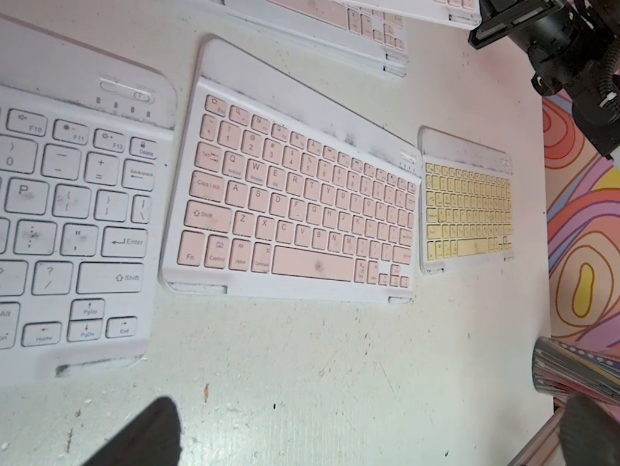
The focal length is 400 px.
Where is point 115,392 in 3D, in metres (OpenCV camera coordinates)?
(-0.098, 0.075, 0.234)

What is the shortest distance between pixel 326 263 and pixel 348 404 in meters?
0.113

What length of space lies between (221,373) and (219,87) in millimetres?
169

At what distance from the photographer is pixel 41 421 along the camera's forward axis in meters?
0.215

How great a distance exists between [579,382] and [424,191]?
1.334 ft

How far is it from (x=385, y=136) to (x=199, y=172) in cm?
18.8

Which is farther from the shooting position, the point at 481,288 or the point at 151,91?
the point at 481,288

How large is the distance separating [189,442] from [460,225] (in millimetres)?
349

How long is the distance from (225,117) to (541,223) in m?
0.604

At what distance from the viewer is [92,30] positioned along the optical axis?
0.221 m

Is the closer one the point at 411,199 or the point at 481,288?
the point at 411,199

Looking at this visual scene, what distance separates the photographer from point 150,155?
239 mm

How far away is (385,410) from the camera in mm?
376

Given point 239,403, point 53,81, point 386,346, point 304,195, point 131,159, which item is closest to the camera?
point 53,81

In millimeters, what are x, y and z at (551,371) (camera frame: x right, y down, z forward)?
(379, 202, 600)

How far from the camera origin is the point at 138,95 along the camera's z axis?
23.4cm

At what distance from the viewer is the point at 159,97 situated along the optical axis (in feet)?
0.790

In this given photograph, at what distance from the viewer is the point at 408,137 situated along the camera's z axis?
1.327 feet

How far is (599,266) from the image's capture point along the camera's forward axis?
0.663 m

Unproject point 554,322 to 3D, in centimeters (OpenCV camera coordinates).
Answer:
(46.9, 16.0, 72.7)

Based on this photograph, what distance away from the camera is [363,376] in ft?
1.171

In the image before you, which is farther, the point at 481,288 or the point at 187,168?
the point at 481,288

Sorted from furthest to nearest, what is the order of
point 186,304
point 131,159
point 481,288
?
point 481,288 > point 186,304 > point 131,159
